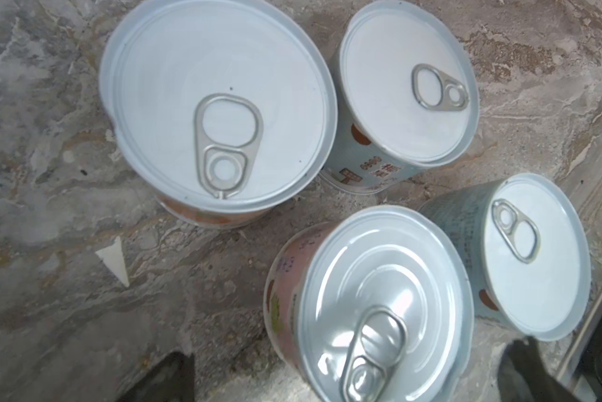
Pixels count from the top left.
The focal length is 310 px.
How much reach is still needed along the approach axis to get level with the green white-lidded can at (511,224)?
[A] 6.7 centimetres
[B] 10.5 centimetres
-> A
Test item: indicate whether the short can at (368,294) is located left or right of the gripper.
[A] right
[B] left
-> A
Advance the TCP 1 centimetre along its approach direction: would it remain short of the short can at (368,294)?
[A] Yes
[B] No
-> A
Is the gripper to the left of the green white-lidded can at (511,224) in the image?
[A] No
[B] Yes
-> B
